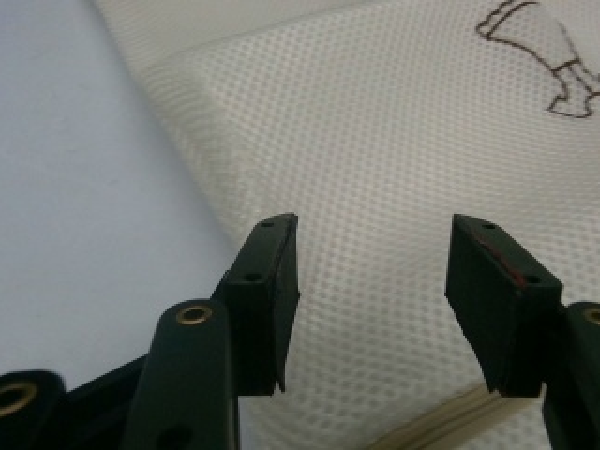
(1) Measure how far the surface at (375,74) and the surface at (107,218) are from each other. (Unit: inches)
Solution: 5.4 inches
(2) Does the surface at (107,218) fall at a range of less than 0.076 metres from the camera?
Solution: no
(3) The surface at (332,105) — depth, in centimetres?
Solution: 18.6 centimetres
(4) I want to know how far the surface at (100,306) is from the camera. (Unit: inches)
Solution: 6.1 inches
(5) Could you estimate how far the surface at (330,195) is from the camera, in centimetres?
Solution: 16.8 centimetres
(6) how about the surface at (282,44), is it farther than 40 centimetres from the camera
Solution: no
